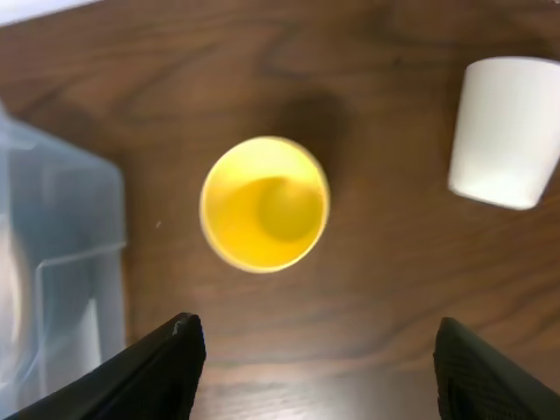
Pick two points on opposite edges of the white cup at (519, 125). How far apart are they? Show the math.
Actual size ≈ 9.1 cm
Edge pixels: (502, 205), (534, 57)
Apparent size = √((534 - 502)² + (205 - 57)²) = 151 px
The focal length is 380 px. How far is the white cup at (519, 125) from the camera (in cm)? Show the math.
Distance = focal length · actual size / apparent size = 380 · 9.1 / 151 = 22.9 cm
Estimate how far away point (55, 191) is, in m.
0.244
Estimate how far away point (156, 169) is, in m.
0.320
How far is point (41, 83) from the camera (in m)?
0.339
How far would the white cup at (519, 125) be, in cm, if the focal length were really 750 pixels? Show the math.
Distance = focal length · actual size / apparent size = 750 · 9.1 / 151 = 45.2 cm
